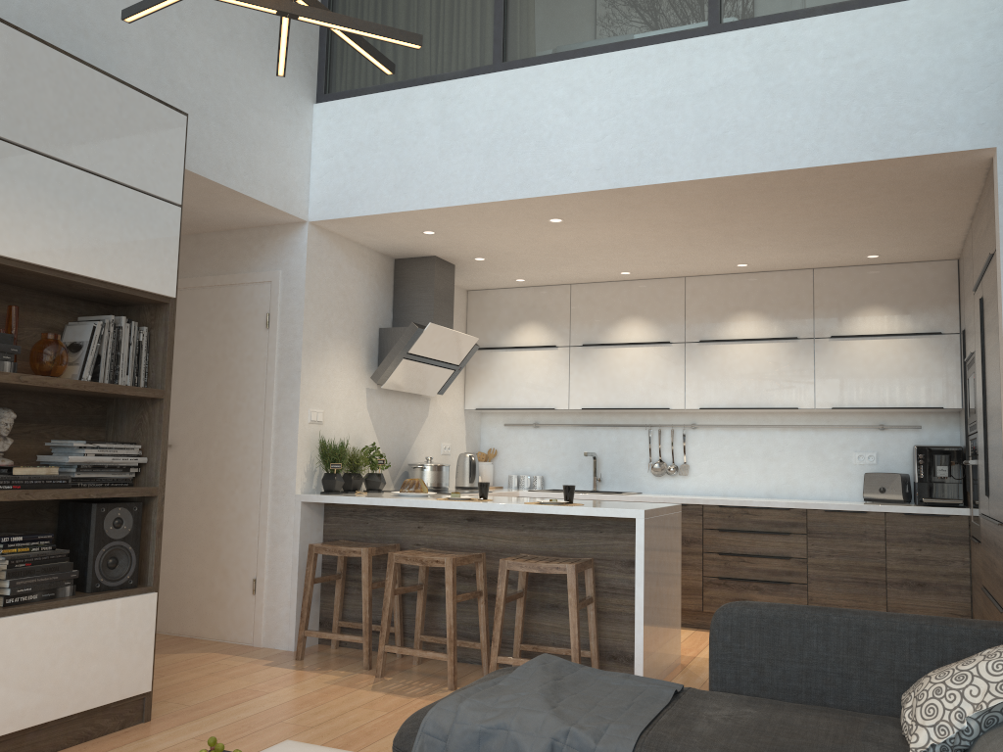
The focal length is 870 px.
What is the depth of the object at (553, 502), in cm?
435.1
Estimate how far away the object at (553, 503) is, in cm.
439.1
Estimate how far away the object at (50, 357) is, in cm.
320.6
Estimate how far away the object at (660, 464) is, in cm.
639.0
